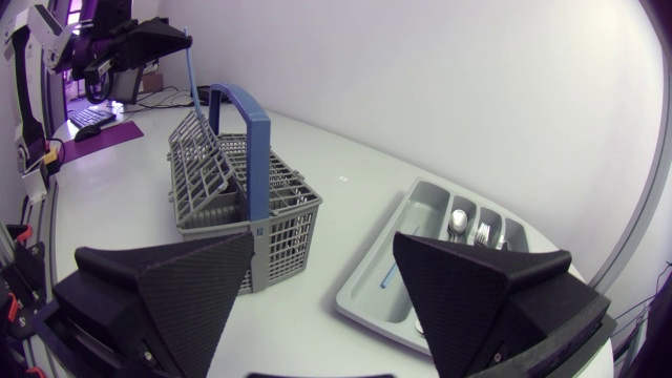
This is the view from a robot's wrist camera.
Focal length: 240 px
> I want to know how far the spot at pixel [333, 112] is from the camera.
Its depth is about 846 millimeters.
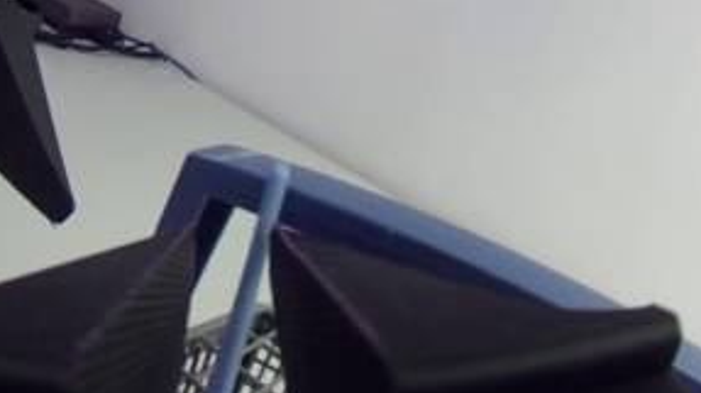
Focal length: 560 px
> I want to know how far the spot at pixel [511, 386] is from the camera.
Its depth is about 45 millimeters.
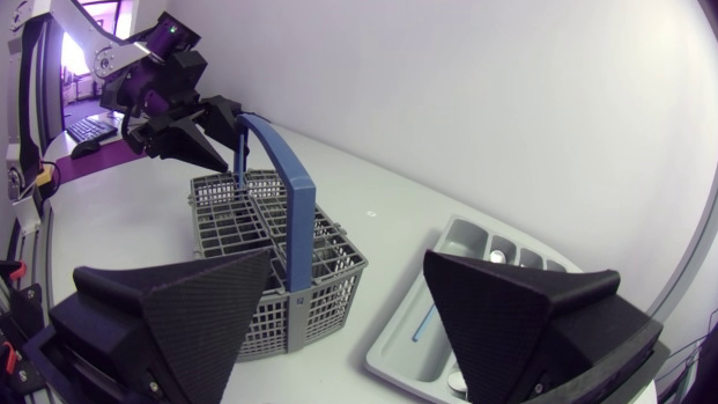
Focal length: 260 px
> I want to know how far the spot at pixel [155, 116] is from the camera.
Its depth is about 222 millimeters.
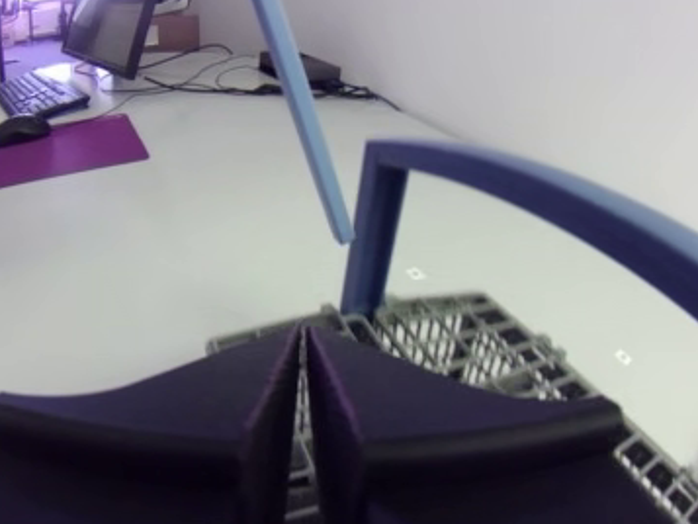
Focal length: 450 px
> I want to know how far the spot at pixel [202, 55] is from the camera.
Its depth is about 1257 millimeters.
